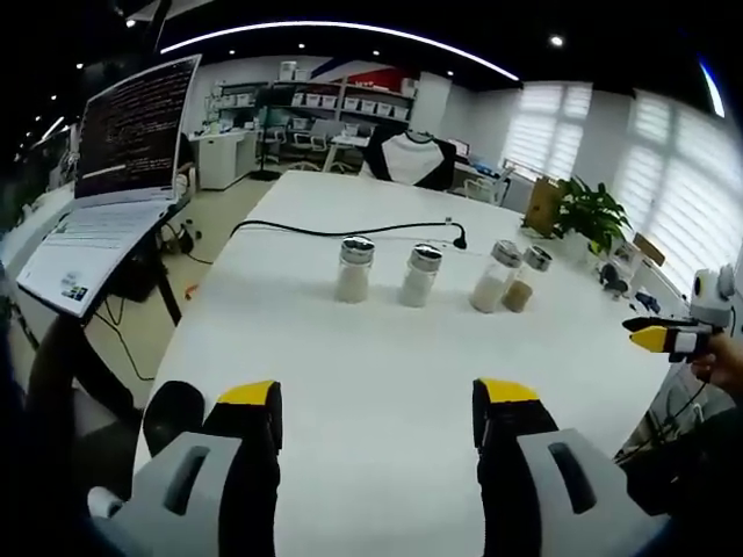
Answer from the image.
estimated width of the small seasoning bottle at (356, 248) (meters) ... 0.04
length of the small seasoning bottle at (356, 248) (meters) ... 0.10
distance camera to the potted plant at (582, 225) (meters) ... 0.72
